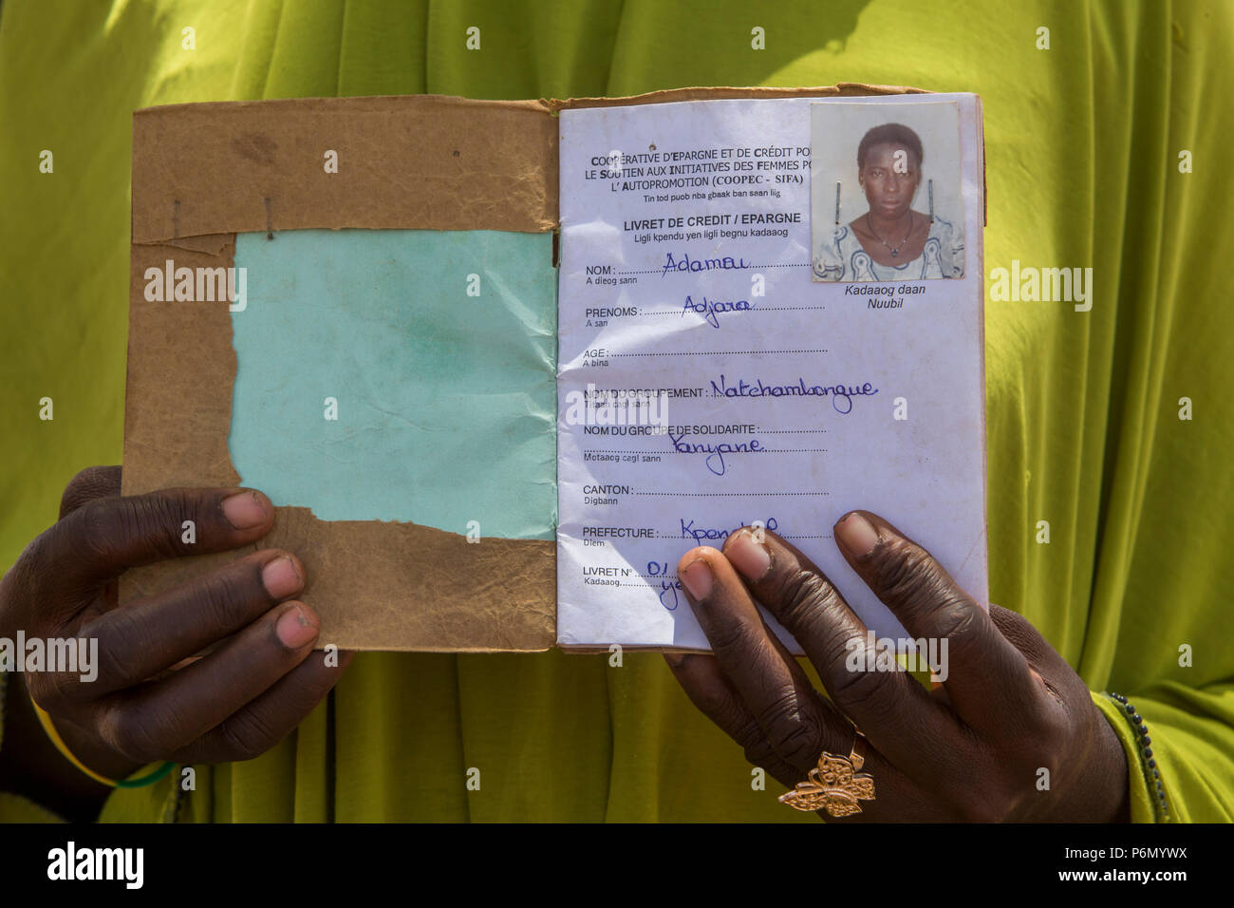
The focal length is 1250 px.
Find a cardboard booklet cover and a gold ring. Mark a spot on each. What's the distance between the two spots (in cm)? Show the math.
Cardboard booklet cover: pixel (559, 344), depth ≈ 30.7 cm
Gold ring: pixel (834, 784), depth ≈ 29.5 cm
Gap across the image ≈ 12.4 cm
Depth gap = 30.7 − 29.5 = 1.2 cm
Straight-line distance = √(gap across the image² + depth gap²) = √(12.4² + 1.2²) = 12.5 cm
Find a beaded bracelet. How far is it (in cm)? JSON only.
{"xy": [1146, 755], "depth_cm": 32.9}
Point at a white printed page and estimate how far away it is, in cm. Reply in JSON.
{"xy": [765, 342], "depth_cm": 30.1}
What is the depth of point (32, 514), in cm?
40.3
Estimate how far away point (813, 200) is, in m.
0.299
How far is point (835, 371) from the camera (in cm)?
29.9
